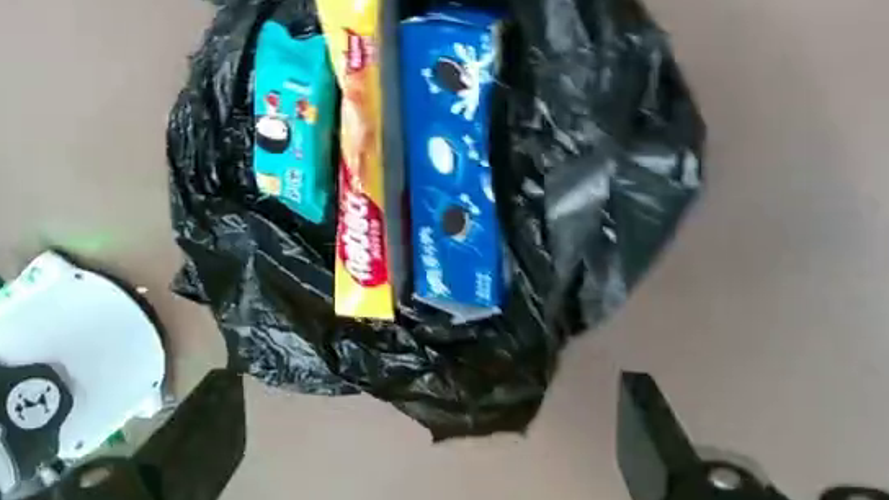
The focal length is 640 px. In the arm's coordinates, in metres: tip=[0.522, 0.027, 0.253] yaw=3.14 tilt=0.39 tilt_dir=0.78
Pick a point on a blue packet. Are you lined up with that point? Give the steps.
Blue packet: at (453, 159)
Spot straight below the gripper: (546, 167)
Error right in the image: about -0.060 m
Error up in the image: about -0.021 m
Image right, in the arm's axes = (cos(yaw), sin(yaw)) = (cos(3.14), sin(3.14)) = (-1.000, 0.002)
Image up, in the arm's axes = (-sin(yaw), cos(yaw)) = (-0.002, -1.000)
Move = error right * image right + error up * image up = -0.060 * (-1.000, 0.002) + (-0.021) * (-0.002, -1.000) = (0.060, 0.021) m
New position = tip + move = (0.522, 0.027) + (0.060, 0.021) = (0.582, 0.048) m
Distance to move = sqrt(0.060^2 + 0.021^2) = 0.064 m
Lined up (within 0.02 m)? 0.064 >= 0.02, so no
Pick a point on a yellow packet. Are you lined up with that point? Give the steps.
Yellow packet: at (361, 142)
Spot straight below the gripper: (546, 167)
Error right in the image: about -0.099 m
Error up in the image: about -0.004 m
Image right, in the arm's axes = (cos(yaw), sin(yaw)) = (cos(3.14), sin(3.14)) = (-1.000, 0.002)
Image up, in the arm's axes = (-sin(yaw), cos(yaw)) = (-0.002, -1.000)
Move = error right * image right + error up * image up = -0.099 * (-1.000, 0.002) + (-0.004) * (-0.002, -1.000) = (0.099, 0.004) m
New position = tip + move = (0.522, 0.027) + (0.099, 0.004) = (0.621, 0.031) m
Distance to move = sqrt(0.099^2 + 0.004^2) = 0.099 m
Lined up (within 0.02 m)? 0.099 >= 0.02, so no
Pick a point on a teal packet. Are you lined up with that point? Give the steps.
Teal packet: at (290, 121)
Spot straight below the gripper: (546, 167)
Error right in the image: about -0.185 m
Error up in the image: about -0.020 m (measured in the arm's xy plane; from this camera angle, the point appears above the landing spot)
Image right, in the arm's axes = (cos(yaw), sin(yaw)) = (cos(3.14), sin(3.14)) = (-1.000, 0.002)
Image up, in the arm's axes = (-sin(yaw), cos(yaw)) = (-0.002, -1.000)
Move = error right * image right + error up * image up = -0.185 * (-1.000, 0.002) + (-0.020) * (-0.002, -1.000) = (0.185, 0.020) m
New position = tip + move = (0.522, 0.027) + (0.185, 0.020) = (0.707, 0.047) m
Distance to move = sqrt(0.185^2 + 0.020^2) = 0.186 m
Lined up (within 0.02 m)? 0.186 >= 0.02, so no
